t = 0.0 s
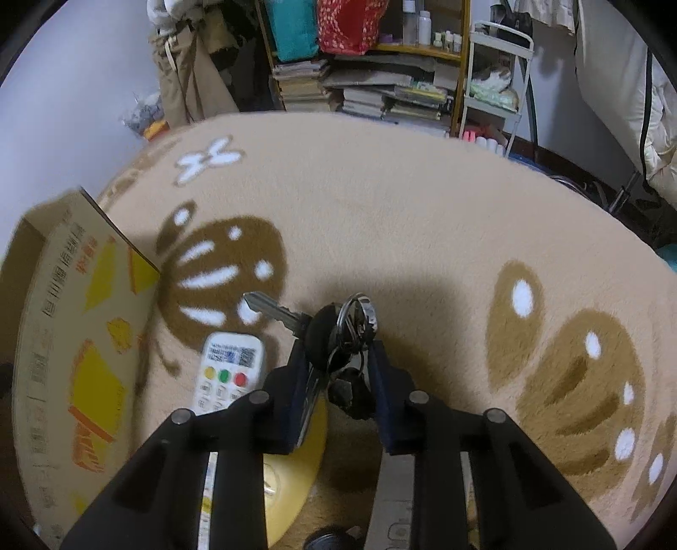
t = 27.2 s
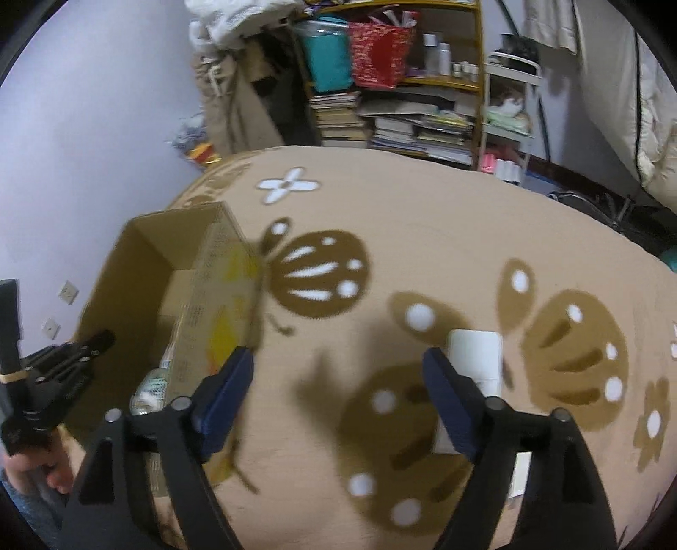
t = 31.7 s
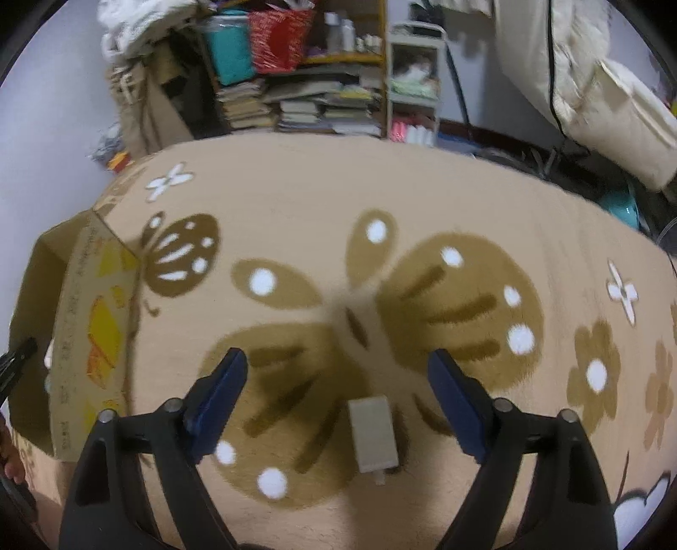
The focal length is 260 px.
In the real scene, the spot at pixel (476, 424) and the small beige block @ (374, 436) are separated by three inches, point to point.
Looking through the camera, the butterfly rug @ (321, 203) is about eleven inches away.
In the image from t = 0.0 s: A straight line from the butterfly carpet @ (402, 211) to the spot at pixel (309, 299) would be four inches long.
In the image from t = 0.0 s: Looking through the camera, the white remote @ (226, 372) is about five inches away.
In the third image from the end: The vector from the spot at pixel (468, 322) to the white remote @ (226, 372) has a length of six inches.
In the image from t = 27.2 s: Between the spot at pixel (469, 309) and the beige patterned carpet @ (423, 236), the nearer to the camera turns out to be the spot at pixel (469, 309).
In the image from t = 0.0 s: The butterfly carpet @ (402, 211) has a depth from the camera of eight inches.
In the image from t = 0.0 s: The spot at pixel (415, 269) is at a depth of seven inches.
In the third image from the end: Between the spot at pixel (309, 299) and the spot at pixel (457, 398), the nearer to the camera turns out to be the spot at pixel (457, 398).
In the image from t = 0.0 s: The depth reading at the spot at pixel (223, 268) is seven inches.
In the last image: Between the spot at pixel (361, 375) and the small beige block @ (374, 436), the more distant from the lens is the spot at pixel (361, 375).
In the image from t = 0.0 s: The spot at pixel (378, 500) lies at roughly four inches from the camera.
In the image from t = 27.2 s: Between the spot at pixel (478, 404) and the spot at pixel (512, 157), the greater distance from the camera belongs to the spot at pixel (512, 157).
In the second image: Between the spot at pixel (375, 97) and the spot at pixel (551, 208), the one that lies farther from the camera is the spot at pixel (375, 97).
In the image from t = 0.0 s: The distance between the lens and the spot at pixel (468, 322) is six inches.
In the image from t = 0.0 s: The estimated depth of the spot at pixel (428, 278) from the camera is six inches.
